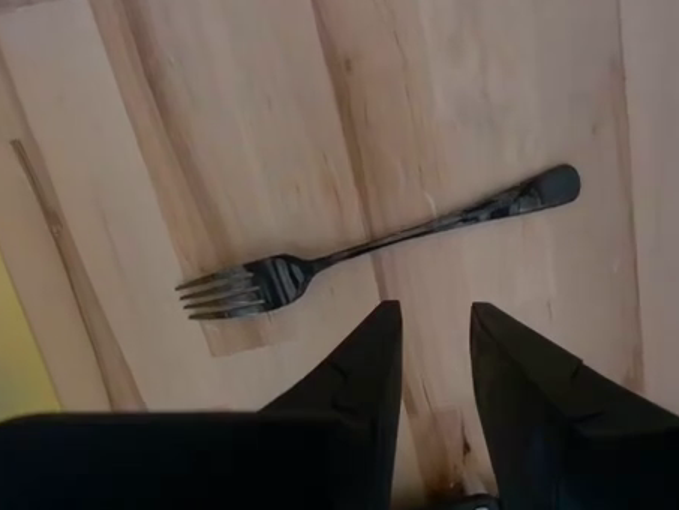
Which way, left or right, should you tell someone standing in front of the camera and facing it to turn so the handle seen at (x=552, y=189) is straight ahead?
Left
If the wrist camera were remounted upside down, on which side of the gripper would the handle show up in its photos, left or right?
Left
